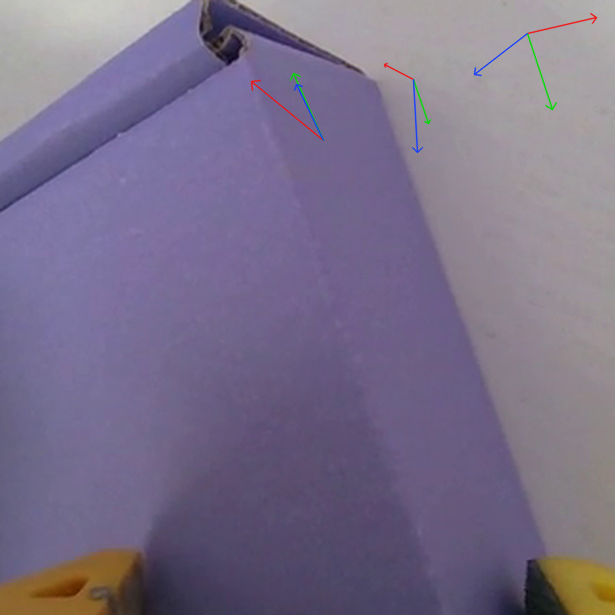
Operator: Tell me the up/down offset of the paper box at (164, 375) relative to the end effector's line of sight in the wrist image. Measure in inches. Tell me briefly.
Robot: Looks like 1.1 inches up.
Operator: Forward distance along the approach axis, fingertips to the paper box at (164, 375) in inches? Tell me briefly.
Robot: The paper box at (164, 375): 0.4 inches.
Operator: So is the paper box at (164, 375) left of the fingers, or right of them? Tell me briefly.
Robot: Left, that's it.
